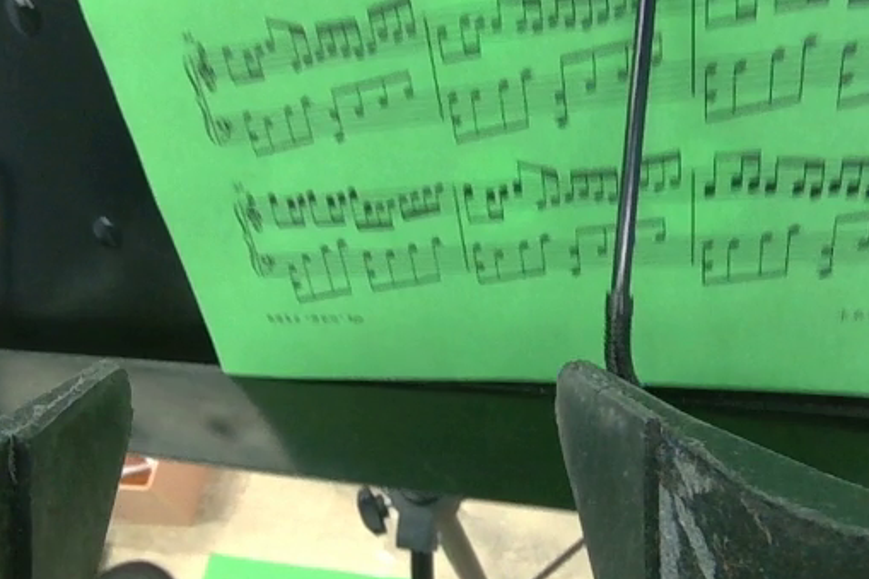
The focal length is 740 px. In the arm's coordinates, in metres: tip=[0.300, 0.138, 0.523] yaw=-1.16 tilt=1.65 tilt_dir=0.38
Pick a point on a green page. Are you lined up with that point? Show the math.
Green page: at (366, 29)
Where the gripper would land if it went straight down: (412, 503)
Gap right in the picture ≈ 0.018 m (as if seen from straight overhead; perspective puts the point's pixel left of the landing spot)
Gap up in the picture ≈ 0.063 m
Picture right, in the arm's axes = (cos(yaw), sin(yaw)) = (cos(-1.16), sin(-1.16)) = (0.399, -0.917)
Picture up, in the arm's axes = (-sin(yaw), cos(yaw)) = (0.917, 0.399)
Move = gap right × picture right + gap up × picture up = 0.018 × (0.399, -0.917) + 0.063 × (0.917, 0.399) = (0.065, 0.009) m
Goal = tip + move = (0.300, 0.138) + (0.065, 0.009) = (0.365, 0.147) m
Distance to move = √(0.065² + 0.009²) = 0.066 m
Lined up (within 0.02 m)? 0.066 ≥ 0.02, so no
